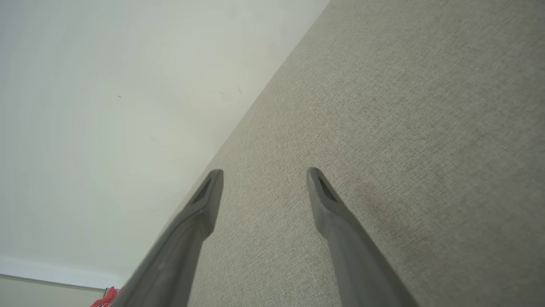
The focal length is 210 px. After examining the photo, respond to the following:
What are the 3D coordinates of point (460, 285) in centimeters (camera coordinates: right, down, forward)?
(8.5, 6.0, 8.8)

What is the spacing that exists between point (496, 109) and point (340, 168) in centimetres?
9.1

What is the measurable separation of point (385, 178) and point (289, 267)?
0.310ft

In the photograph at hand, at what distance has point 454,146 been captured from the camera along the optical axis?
10.9 cm

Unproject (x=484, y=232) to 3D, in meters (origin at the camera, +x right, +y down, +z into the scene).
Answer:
(0.095, 0.036, 0.088)

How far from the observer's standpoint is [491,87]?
0.345 feet

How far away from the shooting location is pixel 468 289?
8.6cm

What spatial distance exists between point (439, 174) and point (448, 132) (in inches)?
0.96

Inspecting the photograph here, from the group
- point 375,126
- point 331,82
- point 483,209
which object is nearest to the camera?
point 483,209

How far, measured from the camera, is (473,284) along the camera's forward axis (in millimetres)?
85

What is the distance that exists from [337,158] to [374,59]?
0.311ft

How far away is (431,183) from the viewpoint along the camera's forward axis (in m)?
0.111

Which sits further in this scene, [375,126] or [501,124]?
[375,126]

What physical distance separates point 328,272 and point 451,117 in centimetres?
11.8

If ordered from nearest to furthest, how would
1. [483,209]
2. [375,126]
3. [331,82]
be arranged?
[483,209] < [375,126] < [331,82]

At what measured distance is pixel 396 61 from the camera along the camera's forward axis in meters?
0.159

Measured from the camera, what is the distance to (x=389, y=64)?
16.3 centimetres

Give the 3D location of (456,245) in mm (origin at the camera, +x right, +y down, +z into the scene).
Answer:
(87, 44, 94)

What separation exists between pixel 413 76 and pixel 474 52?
0.112 feet

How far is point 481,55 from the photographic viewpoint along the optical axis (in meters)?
0.115

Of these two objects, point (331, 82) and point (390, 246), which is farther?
point (331, 82)

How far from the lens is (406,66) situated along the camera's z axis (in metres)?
0.150

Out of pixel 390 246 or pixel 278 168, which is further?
pixel 278 168
